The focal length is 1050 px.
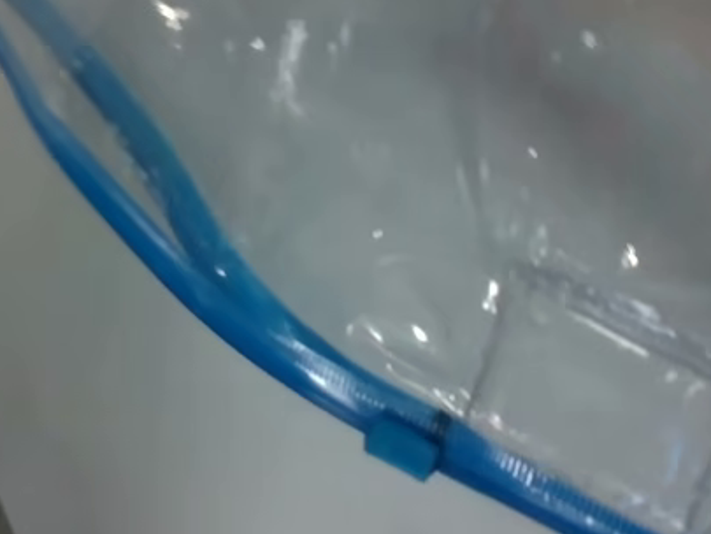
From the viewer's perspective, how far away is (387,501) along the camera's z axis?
20.2 cm

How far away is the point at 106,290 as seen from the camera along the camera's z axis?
0.977 feet

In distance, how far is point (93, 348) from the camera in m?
0.304

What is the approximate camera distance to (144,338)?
0.279 m

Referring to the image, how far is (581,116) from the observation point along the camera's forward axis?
177 millimetres

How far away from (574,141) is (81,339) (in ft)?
0.598

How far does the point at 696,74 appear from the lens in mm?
161

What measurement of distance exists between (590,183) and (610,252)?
1.2cm

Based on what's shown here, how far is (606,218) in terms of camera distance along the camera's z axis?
0.567 ft

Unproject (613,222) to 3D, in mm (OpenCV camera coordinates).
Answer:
(41, -7, 172)

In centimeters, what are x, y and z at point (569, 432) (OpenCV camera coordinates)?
(3.4, 2.7, 17.5)

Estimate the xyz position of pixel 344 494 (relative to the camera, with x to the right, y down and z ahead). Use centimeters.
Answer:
(-0.2, 4.5, 21.1)

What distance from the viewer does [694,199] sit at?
0.530ft

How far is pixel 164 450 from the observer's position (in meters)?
0.270
